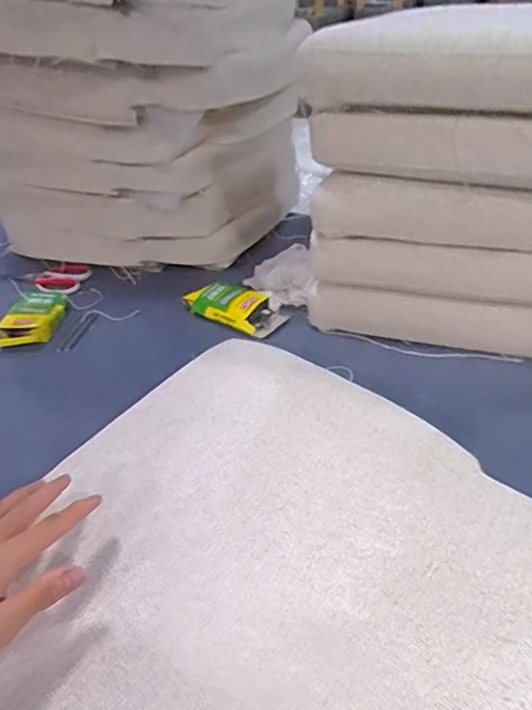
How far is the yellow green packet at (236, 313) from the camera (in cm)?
93.5
